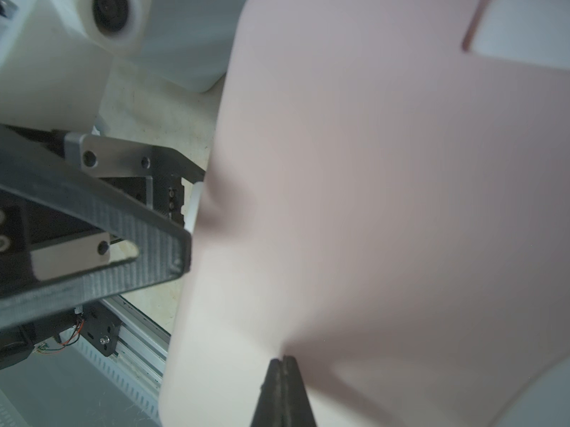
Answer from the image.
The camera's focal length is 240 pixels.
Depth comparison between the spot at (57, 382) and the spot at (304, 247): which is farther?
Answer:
the spot at (57, 382)
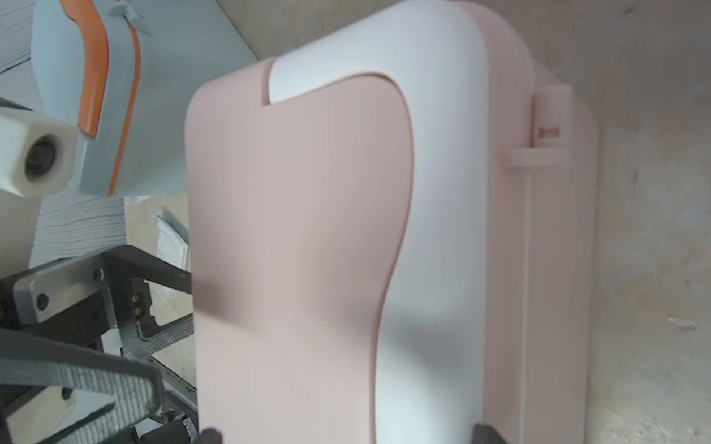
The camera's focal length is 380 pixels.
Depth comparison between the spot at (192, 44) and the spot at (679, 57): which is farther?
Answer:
the spot at (192, 44)
